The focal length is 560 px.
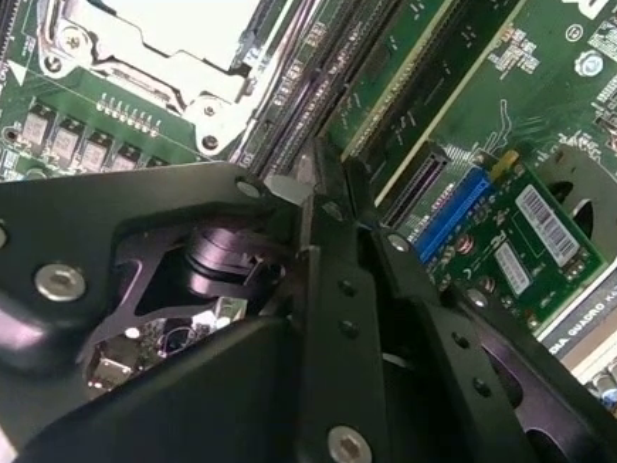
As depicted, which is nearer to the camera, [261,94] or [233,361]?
[233,361]

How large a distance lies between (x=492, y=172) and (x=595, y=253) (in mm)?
61

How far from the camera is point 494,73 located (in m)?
0.18

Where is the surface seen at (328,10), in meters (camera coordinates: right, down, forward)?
(0.006, -0.066, 0.166)

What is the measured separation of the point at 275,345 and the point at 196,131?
11.8 centimetres

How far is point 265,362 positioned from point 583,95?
15.1cm

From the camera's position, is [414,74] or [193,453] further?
[414,74]

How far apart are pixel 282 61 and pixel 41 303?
125mm

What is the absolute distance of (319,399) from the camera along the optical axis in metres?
0.07

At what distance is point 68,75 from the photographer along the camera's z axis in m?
0.18

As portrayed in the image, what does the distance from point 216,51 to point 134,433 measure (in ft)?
0.43

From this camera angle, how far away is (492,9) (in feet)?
0.49

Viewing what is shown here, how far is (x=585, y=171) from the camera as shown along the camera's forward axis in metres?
0.15

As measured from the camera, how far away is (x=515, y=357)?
0.365 feet

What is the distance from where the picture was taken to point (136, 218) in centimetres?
9.0

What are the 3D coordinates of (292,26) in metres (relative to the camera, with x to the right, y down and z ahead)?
(-0.005, -0.062, 0.167)

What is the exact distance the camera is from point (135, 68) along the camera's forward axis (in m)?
0.17

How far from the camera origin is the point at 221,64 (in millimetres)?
171

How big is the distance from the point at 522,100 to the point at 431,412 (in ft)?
0.42

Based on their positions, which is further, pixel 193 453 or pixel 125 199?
pixel 125 199

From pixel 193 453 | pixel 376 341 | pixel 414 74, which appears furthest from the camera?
pixel 414 74

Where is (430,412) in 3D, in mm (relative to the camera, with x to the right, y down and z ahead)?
(19, 28, 88)

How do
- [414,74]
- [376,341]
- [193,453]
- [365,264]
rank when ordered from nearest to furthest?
[193,453] < [376,341] < [365,264] < [414,74]
